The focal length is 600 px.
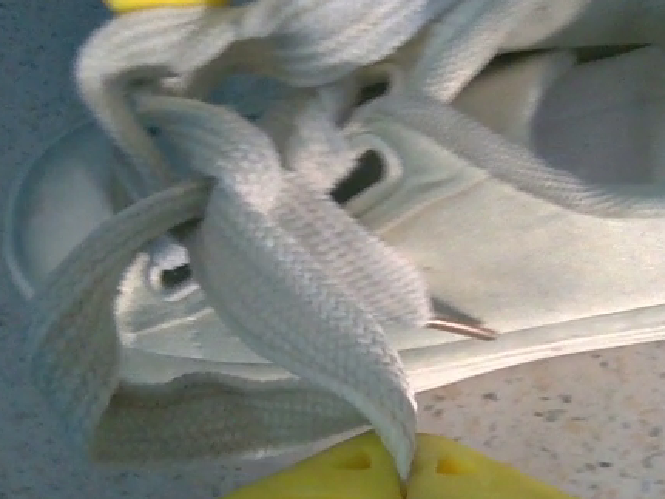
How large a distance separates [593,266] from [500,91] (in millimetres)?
38

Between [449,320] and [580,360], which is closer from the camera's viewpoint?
[449,320]

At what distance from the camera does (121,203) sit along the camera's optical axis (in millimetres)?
168

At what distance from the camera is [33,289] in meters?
0.175

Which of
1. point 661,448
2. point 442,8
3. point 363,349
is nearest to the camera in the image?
point 363,349

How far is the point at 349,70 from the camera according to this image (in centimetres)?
11.0

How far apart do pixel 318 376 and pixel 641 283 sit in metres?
0.066

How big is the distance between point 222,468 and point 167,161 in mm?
118

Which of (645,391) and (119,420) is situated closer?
(119,420)

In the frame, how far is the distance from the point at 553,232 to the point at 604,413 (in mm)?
83

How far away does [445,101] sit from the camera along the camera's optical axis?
0.336 ft

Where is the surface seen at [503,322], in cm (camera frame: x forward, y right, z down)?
(12.7, 3.7, 1.6)

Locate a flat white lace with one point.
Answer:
[307,285]

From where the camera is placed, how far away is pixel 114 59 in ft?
0.354

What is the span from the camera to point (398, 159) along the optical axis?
4.07 inches

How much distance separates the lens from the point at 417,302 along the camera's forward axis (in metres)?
0.112

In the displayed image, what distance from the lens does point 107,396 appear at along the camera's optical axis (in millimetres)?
89

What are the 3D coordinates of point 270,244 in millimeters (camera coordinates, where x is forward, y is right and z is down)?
(92, -9, -1)
